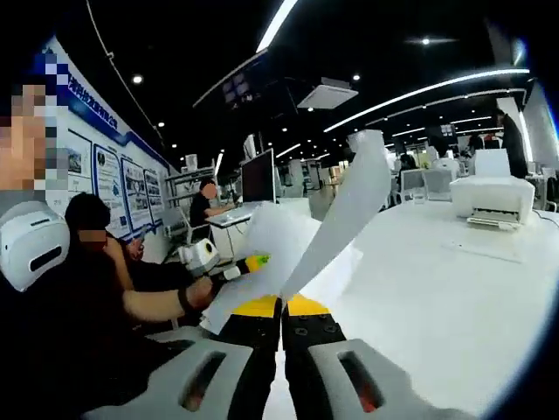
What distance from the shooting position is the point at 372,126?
5140 millimetres

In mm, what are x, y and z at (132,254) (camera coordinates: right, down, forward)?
(-634, 177, 590)

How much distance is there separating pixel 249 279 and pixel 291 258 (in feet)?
0.318

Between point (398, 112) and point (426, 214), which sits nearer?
point (426, 214)

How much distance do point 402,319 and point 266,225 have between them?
0.314 meters

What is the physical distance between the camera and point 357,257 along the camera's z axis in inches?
14.19

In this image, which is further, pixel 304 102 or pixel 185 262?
pixel 304 102

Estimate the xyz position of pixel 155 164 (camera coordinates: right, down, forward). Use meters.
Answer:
(-3.002, -1.161, 3.625)

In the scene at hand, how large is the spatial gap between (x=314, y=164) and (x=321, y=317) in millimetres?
5277

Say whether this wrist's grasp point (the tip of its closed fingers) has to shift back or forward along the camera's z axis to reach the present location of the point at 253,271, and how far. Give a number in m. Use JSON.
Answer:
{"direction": "forward", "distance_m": 0.232}

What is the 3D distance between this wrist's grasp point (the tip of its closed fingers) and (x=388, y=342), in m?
0.192

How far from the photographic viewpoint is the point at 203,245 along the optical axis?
1.221 ft

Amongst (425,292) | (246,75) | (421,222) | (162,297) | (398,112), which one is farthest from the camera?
(398,112)

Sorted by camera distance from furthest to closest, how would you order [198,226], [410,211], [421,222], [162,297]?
[198,226], [410,211], [421,222], [162,297]

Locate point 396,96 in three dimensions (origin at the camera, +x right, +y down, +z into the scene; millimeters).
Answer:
(2646, -2626, 2917)

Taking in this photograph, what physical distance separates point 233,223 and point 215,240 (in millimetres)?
1357

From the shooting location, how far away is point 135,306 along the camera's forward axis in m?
0.302

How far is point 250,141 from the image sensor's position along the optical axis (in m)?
3.516

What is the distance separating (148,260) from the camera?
2.252 metres

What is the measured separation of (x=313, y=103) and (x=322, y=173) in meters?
2.229

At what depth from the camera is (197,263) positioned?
13.86 inches

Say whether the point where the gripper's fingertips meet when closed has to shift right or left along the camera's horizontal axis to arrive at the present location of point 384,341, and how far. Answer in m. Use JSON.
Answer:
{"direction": "right", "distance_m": 0.135}

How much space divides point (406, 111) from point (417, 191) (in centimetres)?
513.5

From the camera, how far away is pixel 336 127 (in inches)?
199.44

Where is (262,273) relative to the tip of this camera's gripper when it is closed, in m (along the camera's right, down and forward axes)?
(-0.046, 0.067, 0.230)

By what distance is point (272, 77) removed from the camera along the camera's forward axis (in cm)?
62.1

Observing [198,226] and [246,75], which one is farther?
[198,226]
